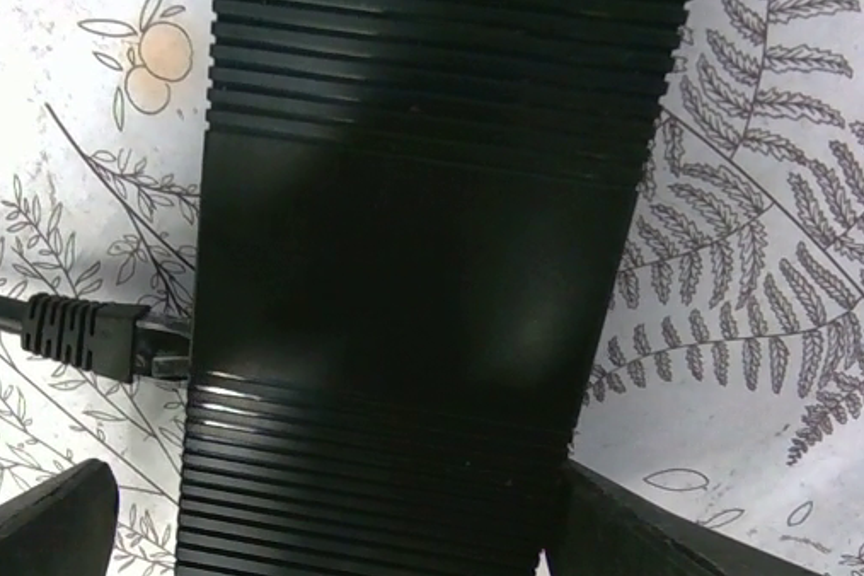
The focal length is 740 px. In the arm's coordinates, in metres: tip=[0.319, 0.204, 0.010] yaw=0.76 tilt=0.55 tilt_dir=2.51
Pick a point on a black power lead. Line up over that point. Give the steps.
Black power lead: pixel (97, 336)
Spot straight below the gripper: (325, 473)
Gap right in the image ≈ -0.040 m
Gap up in the image ≈ 0.031 m
Image right, in the arm's axes = (cos(yaw), sin(yaw)) = (cos(0.76), sin(0.76)) = (0.725, 0.689)
Image up, in the arm's axes = (-sin(yaw), cos(yaw)) = (-0.689, 0.725)
Move = gap right × image right + gap up × image up = -0.040 × (0.725, 0.689) + 0.031 × (-0.689, 0.725) = (-0.050, -0.005) m
Target = tip + move = (0.319, 0.204) + (-0.050, -0.005) = (0.269, 0.199) m
Length of the move = √((-0.050)² + (-0.005)²) = 0.050 m
Lined up to begin with (within 0.02 m)? 0.050 ≥ 0.02, so no
